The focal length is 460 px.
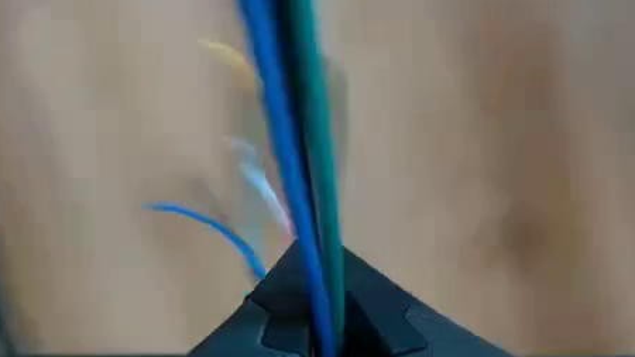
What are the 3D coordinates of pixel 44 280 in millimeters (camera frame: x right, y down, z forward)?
(-187, 70, 295)

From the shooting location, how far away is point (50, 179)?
26.5cm

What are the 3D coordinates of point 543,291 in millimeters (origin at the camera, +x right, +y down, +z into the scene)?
(92, 46, 193)

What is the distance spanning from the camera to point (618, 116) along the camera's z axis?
6.55 inches

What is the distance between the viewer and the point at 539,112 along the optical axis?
17.5 centimetres

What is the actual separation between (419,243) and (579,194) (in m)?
0.063

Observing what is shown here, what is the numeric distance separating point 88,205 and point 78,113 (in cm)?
5.4

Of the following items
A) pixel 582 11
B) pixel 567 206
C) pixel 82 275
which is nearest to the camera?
pixel 582 11

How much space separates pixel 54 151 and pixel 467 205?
0.230 metres

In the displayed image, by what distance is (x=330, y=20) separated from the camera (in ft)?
0.627

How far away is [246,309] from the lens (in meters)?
0.069

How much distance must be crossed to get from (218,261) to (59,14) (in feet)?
0.527

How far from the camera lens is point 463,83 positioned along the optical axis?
0.181 m

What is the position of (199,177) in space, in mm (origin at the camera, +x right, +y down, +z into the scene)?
(-61, -1, 232)

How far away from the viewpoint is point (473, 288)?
20.3 centimetres

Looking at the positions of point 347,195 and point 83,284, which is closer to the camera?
point 347,195

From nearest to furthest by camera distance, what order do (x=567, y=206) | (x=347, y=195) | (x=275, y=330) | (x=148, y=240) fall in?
(x=275, y=330)
(x=567, y=206)
(x=347, y=195)
(x=148, y=240)

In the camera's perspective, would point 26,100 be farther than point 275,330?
Yes

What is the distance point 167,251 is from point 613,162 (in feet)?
0.692

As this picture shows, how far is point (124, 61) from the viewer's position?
231 mm

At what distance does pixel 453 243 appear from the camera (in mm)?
200

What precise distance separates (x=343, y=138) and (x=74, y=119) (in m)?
0.158

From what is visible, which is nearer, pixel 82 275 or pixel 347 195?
pixel 347 195
